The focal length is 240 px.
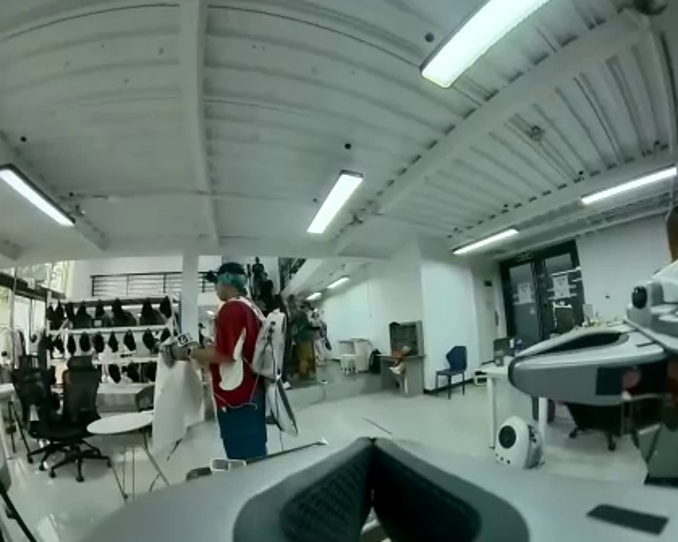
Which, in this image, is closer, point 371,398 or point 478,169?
point 478,169

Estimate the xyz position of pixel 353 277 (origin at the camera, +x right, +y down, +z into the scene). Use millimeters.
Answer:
(340, 147, 5793)

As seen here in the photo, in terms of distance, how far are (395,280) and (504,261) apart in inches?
103.16

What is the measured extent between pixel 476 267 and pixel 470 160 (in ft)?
9.64

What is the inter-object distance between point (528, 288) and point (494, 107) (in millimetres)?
4205

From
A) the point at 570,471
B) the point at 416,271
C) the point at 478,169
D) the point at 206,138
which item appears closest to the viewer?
the point at 570,471

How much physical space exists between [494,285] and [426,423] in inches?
143.23

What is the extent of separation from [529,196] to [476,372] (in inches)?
119.63

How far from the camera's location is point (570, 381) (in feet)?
0.33

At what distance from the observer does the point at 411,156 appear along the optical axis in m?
2.29

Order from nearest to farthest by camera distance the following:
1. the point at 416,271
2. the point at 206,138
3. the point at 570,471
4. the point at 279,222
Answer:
the point at 570,471
the point at 206,138
the point at 279,222
the point at 416,271

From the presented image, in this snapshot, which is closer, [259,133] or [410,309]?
[259,133]

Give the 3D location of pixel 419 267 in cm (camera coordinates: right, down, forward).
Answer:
(137.5, -8.0, 405.1)

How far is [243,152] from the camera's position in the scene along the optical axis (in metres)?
2.18

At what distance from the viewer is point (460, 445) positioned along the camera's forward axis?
1.73 m

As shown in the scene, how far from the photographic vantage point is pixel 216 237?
3.46m

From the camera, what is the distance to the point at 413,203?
3.16 m

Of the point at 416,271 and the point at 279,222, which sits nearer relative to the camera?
the point at 279,222

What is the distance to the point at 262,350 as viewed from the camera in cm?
138.0

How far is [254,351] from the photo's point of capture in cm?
136.1

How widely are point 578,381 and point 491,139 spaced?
2.60 m

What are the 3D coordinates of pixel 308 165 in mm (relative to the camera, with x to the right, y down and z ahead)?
(-316, -1065, 2444)

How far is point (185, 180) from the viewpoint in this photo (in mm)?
2406
